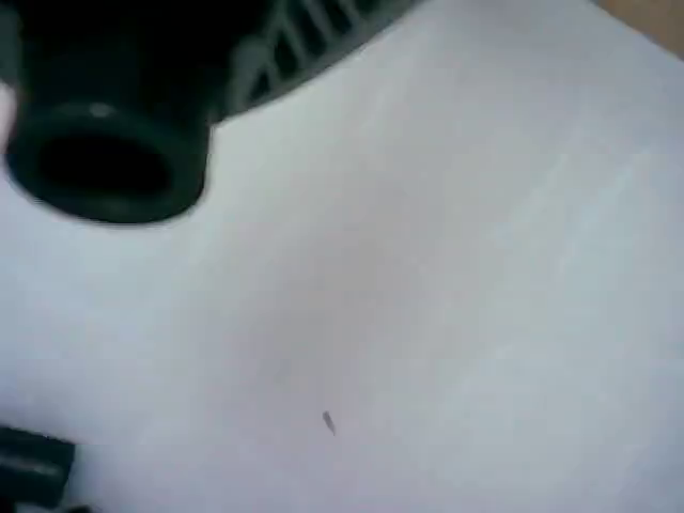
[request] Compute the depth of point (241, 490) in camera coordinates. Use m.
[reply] 0.256 m.
